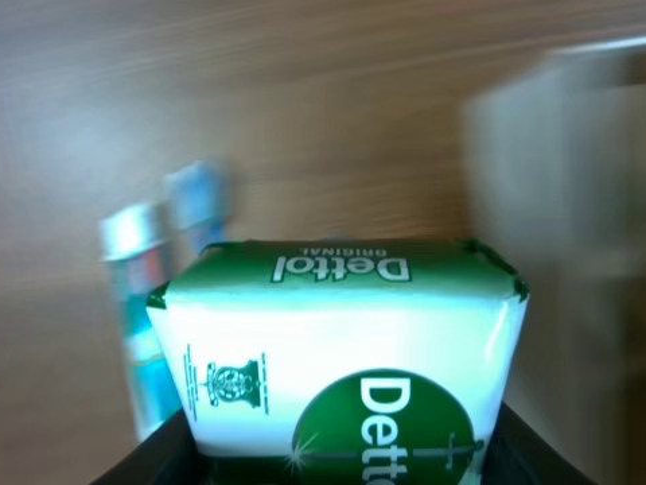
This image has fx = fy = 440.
**Question:** How far is the point at (355, 379) from me, looking through this camera? (in millimeters) Just the number.
**Answer:** 60

**Question:** How far is the point at (193, 130) from me, looking through this camera? (in millimeters) Just the number.
**Answer:** 248

**Question:** How far is the point at (280, 46) from me, looking through this camera? (in millimeters) Just the number.
**Answer:** 240

**Question:** How far is the point at (584, 315) from me, looking through this camera? (in millimeters) Just the number.
**Answer:** 258

**Question:** How far is the point at (552, 221) from me, looking through this camera? (in millimeters) Just the number.
**Answer:** 250

**Question:** How far is the point at (471, 139) from me, looking through this camera? (in millimeters) Just the number.
**Answer:** 245

**Question:** How far does the point at (220, 178) lie from the point of view of this shot? (in millimeters) Just the number.
**Answer:** 251

**Question:** Taking depth into account, what's the distance between the point at (193, 130) and the point at (220, 178)? (in millimeters) Just the number.
**Answer:** 30

